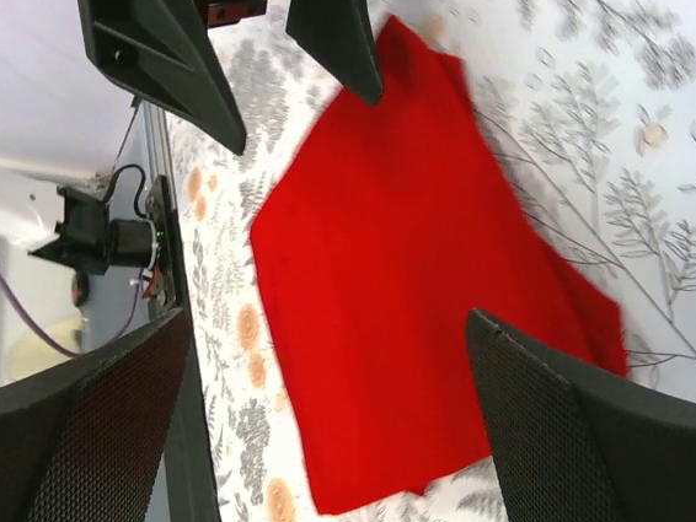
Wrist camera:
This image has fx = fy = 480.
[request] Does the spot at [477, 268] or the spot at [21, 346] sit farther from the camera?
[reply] the spot at [21, 346]
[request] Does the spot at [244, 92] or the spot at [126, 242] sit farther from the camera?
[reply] the spot at [126, 242]
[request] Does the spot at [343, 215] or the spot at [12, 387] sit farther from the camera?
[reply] the spot at [343, 215]
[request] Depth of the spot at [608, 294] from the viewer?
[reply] 19.6 centimetres
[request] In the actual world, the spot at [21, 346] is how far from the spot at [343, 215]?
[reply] 246.5 centimetres
